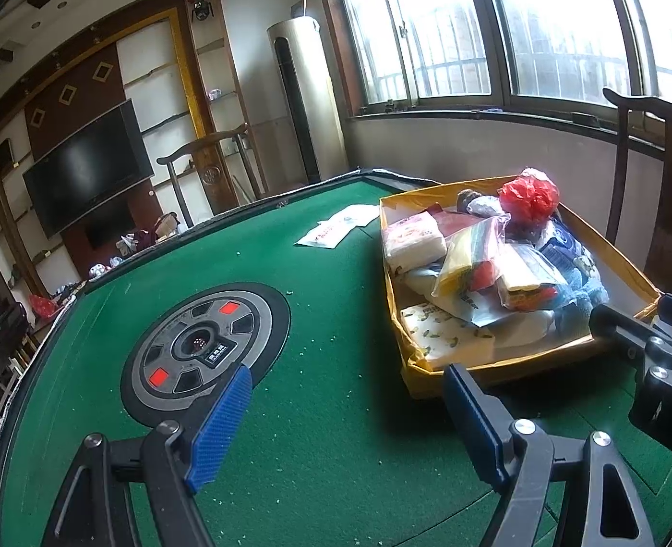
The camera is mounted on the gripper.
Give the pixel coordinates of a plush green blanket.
no plush green blanket in this image
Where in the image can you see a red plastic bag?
(x=530, y=197)
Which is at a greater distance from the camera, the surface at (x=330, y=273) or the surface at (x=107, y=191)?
the surface at (x=107, y=191)
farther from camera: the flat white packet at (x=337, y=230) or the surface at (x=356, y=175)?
the surface at (x=356, y=175)
